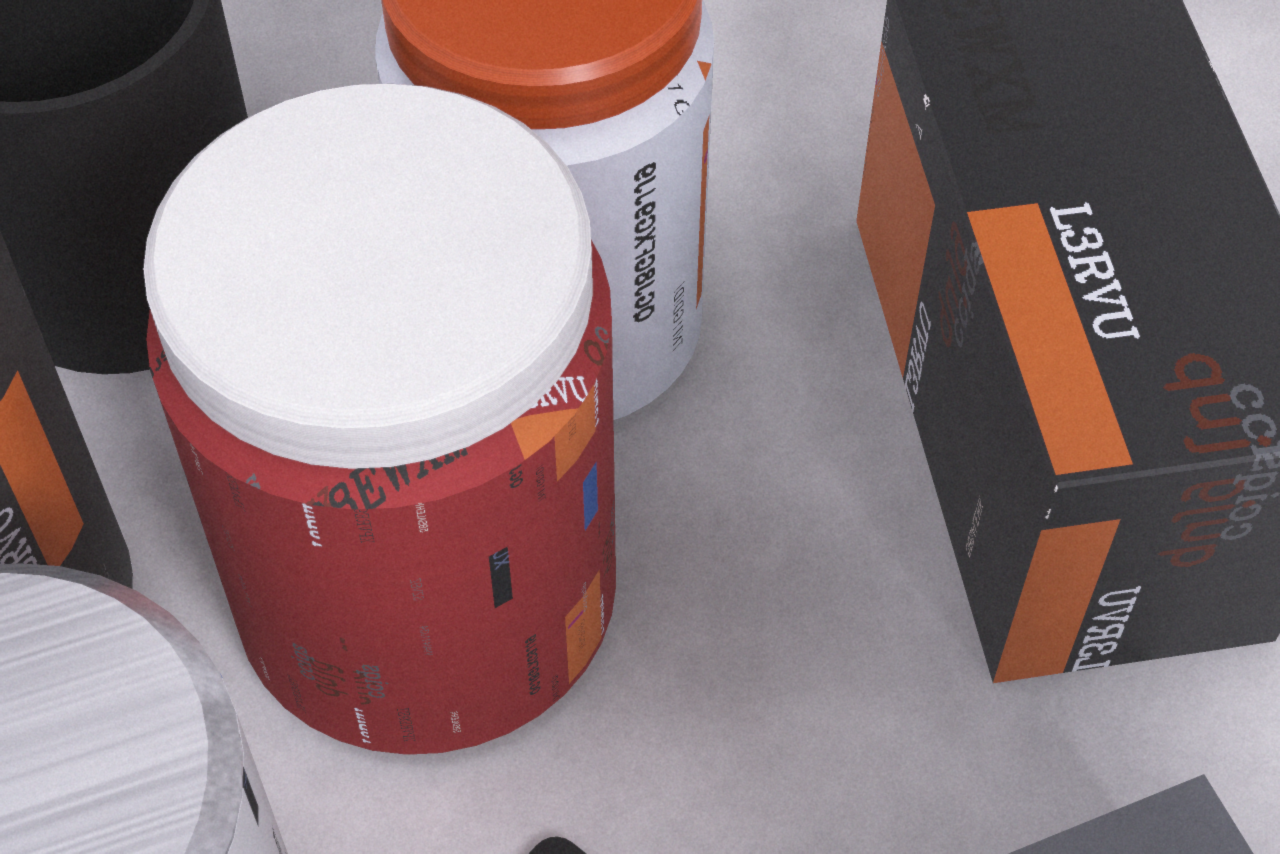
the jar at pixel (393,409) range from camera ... 302 mm
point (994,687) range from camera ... 404 mm
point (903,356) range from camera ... 443 mm
